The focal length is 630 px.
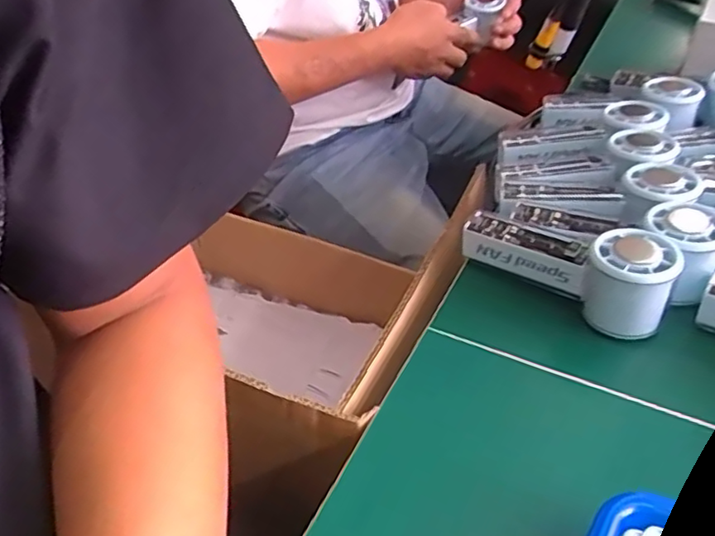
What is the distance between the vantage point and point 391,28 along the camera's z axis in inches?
33.96

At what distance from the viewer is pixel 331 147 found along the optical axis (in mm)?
909

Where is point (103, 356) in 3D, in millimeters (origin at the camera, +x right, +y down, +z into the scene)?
(-109, 38, 269)

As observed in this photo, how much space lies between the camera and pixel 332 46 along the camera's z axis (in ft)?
2.536

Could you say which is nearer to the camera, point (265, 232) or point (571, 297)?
point (571, 297)

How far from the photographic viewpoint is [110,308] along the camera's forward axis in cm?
27.8

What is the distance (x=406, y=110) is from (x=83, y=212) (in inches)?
33.60

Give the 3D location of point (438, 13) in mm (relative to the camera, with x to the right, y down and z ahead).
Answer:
(108, -342, 840)

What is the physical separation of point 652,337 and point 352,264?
1.363ft

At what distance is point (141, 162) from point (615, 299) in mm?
326

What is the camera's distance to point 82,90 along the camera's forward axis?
0.201 meters

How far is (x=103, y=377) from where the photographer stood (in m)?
0.263

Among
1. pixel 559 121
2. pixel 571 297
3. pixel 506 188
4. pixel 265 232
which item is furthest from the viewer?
pixel 265 232

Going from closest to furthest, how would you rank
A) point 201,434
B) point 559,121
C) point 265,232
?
point 201,434 → point 559,121 → point 265,232

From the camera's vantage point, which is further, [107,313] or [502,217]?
[502,217]

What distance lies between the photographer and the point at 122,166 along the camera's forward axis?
0.232m

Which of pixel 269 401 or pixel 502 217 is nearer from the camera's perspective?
pixel 269 401

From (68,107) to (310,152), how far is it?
720 mm

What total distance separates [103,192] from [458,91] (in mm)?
1038

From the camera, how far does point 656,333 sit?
43.9 centimetres

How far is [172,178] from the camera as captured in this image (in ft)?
0.839

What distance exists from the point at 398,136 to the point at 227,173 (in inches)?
29.59

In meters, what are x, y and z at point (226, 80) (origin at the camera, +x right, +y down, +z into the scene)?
(-0.054, -0.077, 0.256)
